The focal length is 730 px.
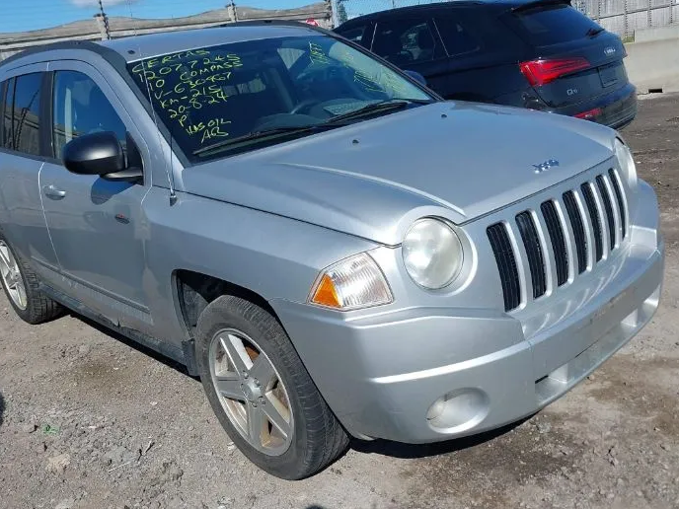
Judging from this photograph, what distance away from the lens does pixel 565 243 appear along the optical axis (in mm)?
2871

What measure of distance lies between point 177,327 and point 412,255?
137 cm

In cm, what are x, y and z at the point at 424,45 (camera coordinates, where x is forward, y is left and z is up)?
(697, -82, 201)

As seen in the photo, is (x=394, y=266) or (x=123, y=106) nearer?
(x=394, y=266)

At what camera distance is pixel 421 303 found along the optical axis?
2495 mm

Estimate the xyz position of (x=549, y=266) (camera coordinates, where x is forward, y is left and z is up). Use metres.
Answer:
(2.78, -0.80, -0.05)

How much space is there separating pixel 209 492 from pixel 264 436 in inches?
13.6

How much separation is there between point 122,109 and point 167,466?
172cm

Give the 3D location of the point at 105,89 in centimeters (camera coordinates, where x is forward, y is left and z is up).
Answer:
(361, 117, 83)

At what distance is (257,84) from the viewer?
3.73 metres

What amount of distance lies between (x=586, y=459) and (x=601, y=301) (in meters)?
0.68

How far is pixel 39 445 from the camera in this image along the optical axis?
3792 millimetres

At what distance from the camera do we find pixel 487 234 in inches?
103

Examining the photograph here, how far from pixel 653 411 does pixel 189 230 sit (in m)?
2.21

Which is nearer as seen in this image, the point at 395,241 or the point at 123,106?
the point at 395,241

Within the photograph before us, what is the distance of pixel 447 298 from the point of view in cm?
252

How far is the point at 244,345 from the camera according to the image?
3077 mm

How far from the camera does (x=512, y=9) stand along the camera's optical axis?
21.3 feet

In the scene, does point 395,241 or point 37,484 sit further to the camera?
point 37,484

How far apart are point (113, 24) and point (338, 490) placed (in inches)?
465

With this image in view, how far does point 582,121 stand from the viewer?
11.7ft

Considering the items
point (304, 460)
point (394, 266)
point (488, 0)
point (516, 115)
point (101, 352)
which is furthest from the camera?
point (488, 0)

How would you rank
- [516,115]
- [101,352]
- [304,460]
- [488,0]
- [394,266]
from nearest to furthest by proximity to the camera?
1. [394,266]
2. [304,460]
3. [516,115]
4. [101,352]
5. [488,0]
